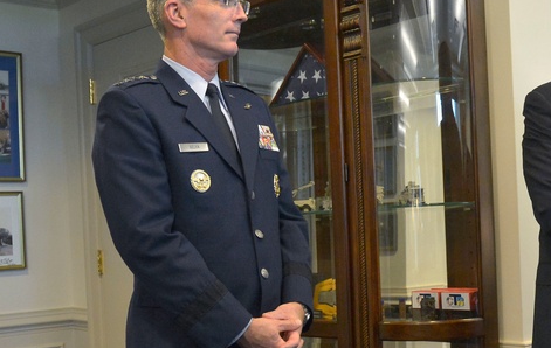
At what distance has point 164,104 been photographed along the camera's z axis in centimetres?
178

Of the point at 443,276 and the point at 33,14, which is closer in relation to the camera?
the point at 443,276

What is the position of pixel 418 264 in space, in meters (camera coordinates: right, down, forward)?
(0.44, 0.28, 2.65)

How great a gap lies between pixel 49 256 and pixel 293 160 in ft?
6.55

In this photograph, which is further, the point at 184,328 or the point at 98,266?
the point at 98,266

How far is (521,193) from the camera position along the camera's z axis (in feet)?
8.57

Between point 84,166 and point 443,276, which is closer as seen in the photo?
point 443,276

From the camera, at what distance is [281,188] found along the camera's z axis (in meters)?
1.97

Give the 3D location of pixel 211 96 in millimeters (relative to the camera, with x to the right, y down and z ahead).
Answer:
(-142, -169, 1883)

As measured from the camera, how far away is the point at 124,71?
4190 mm

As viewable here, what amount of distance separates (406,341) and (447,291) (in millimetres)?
194

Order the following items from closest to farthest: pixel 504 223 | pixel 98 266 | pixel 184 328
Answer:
pixel 184 328
pixel 504 223
pixel 98 266

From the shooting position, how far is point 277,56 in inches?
117

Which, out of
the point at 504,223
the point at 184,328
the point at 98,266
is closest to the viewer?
the point at 184,328

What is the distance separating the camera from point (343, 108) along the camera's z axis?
105 inches

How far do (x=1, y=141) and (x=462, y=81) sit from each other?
2593 millimetres

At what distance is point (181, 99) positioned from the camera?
5.89 ft

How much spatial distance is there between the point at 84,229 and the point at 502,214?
2505 millimetres

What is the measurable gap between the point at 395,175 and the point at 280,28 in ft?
2.21

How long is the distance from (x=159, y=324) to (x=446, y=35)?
138cm

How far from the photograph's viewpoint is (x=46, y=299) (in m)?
4.43

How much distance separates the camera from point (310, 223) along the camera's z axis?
9.51 feet

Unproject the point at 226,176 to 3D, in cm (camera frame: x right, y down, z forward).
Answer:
(-10, 1, 179)
